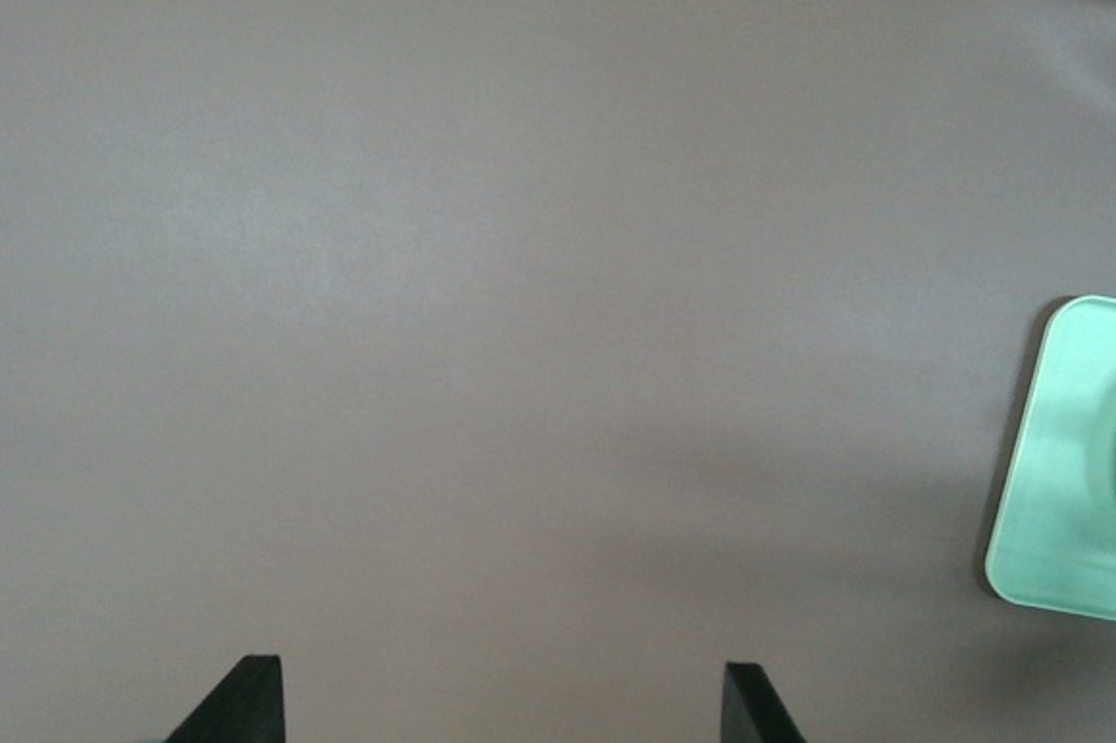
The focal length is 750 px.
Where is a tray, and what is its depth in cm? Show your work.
Pixel: (1065, 482)
Edges: (1071, 299), (1071, 613)
Size in pixels = 613 - 299 = 314 px
Real size ≈ 27.0 cm
Distance = focal length * real size / size in pixels = 750 * 27.0 / 314 = 64.5 cm
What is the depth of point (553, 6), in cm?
58.3
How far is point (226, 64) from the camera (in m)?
0.58
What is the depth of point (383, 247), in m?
0.60
